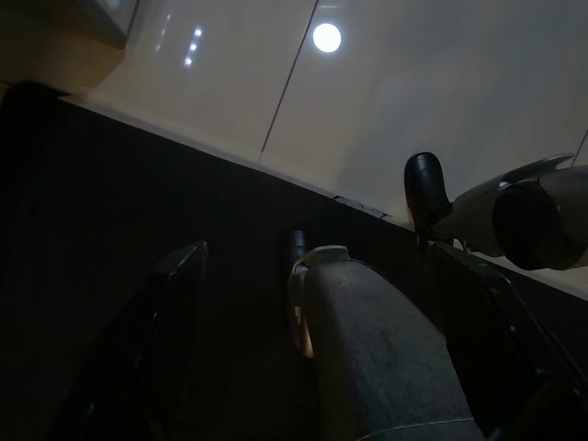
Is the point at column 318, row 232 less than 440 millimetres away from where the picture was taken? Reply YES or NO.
NO
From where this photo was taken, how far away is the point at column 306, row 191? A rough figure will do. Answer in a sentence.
It's roughly 644 millimetres from the lens.
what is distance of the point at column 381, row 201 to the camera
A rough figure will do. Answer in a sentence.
I'd say 669 millimetres.
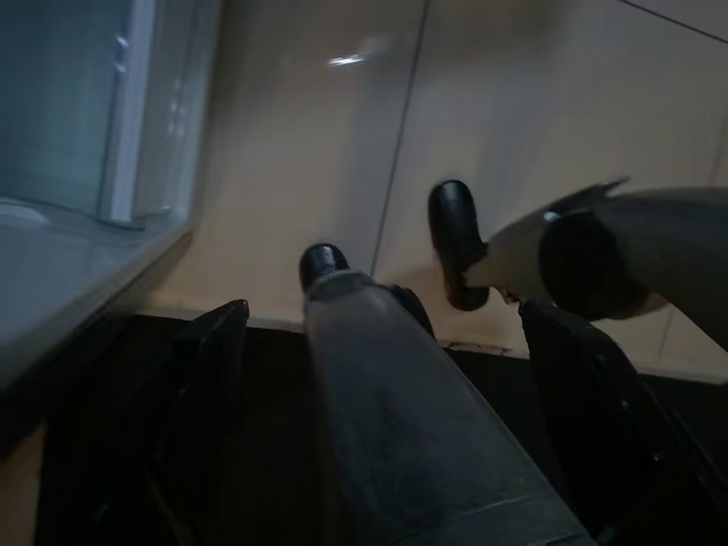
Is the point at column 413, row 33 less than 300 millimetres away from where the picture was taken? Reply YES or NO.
NO
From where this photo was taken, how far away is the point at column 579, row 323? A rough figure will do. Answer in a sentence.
It's roughly 93 millimetres from the lens.
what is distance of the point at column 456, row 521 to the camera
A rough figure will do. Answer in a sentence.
I'd say 107 millimetres.
